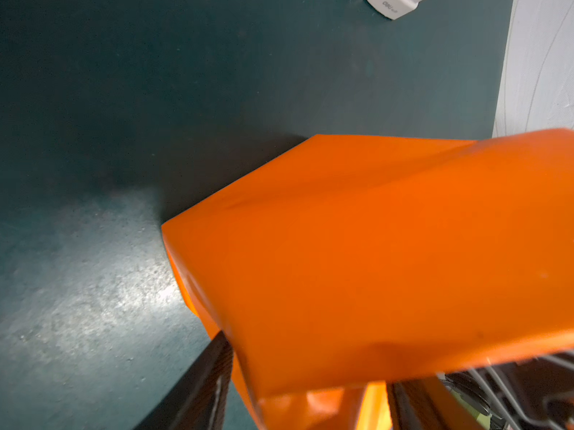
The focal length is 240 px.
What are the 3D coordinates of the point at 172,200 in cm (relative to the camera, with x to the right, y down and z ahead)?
(-7.0, -0.9, 15.7)

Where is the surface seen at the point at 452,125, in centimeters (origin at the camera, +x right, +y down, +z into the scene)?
(24.3, -12.4, 33.5)

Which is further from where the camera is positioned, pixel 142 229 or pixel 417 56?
pixel 417 56

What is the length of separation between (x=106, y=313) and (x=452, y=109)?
43.2 centimetres

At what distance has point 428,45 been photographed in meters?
0.263

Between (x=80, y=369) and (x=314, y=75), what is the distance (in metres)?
0.237

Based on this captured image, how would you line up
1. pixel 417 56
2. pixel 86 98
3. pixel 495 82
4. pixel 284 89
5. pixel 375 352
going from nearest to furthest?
pixel 375 352
pixel 86 98
pixel 284 89
pixel 417 56
pixel 495 82

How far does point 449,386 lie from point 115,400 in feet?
1.221

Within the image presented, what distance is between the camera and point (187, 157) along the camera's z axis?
15.5cm

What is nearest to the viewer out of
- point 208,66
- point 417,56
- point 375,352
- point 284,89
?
point 375,352

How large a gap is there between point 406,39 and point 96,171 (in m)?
0.289

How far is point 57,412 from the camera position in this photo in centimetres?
15.1

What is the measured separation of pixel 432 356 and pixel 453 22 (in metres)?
0.383

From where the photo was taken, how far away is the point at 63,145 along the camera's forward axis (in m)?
0.125

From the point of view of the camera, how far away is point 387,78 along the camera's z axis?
23.6 centimetres

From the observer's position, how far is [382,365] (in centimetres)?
6.3

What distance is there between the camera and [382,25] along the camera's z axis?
21.8 centimetres

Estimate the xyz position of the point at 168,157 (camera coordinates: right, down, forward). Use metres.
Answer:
(-0.070, -0.032, 0.150)

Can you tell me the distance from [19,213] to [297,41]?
18.5 cm

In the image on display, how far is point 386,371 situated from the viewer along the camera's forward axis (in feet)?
0.202

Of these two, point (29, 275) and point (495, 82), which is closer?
point (29, 275)

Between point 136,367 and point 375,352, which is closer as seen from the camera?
point 375,352

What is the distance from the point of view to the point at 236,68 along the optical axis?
0.519ft
